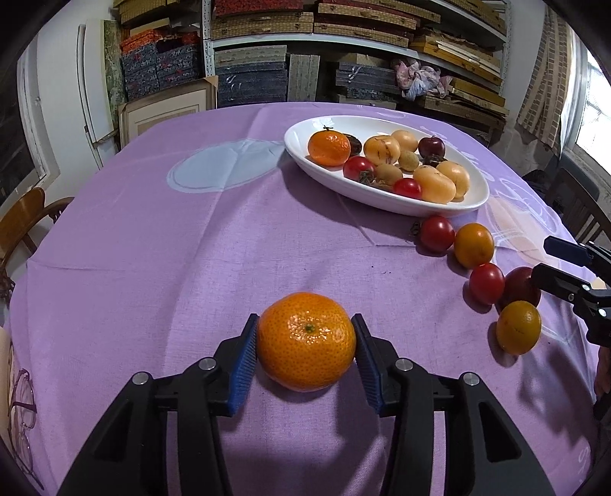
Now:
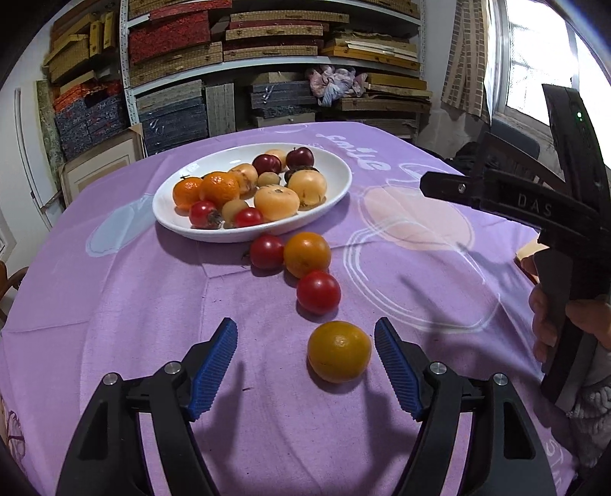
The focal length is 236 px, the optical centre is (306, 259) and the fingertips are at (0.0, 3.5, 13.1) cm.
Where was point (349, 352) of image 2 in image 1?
[531, 328]
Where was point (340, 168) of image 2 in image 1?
[470, 169]
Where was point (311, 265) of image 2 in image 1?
[485, 256]
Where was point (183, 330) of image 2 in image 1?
[352, 300]
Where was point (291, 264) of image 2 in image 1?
[470, 251]
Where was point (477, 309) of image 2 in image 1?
[566, 326]
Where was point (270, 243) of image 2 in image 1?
[442, 224]
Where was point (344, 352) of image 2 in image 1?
[529, 327]
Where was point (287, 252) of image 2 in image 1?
[464, 238]
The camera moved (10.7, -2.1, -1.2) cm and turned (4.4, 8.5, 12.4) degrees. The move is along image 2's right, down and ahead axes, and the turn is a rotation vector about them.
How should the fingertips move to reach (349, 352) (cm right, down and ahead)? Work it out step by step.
Same point in image 1: (531, 328)
Lens distortion: too large to triangulate
Estimated depth ≈ 11.6 cm
Right of the camera ≈ 2.3 cm
Down from the camera ≈ 4.9 cm
From the fingertips = (right, down, depth) − fingertips = (2.3, 4.9, 11.6) − (0.0, 3.5, 13.1) = (2.3, 1.4, -1.5) cm
Between the fingers? maybe
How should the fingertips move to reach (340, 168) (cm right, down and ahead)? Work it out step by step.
Same point in image 1: (470, 169)
Lens distortion: too large to triangulate
Estimated depth ≈ 29.0 cm
Right of the camera ≈ 4.5 cm
Down from the camera ≈ -12.0 cm
From the fingertips = (right, down, depth) − fingertips = (4.5, -12.0, 29.0) − (0.0, 3.5, 13.1) = (4.5, -15.5, 15.9) cm
Between the fingers? no
